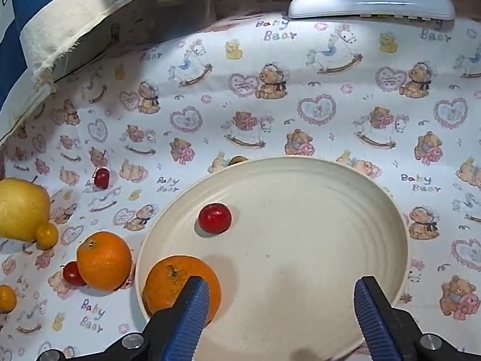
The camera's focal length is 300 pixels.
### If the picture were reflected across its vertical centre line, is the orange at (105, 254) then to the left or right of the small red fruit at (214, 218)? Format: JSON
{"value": "right"}

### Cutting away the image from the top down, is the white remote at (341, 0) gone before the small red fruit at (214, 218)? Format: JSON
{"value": "yes"}

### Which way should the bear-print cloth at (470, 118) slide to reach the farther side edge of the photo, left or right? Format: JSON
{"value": "left"}

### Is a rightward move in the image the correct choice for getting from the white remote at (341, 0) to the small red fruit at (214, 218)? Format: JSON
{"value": "no"}

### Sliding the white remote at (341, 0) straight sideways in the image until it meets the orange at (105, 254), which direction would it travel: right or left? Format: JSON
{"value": "left"}

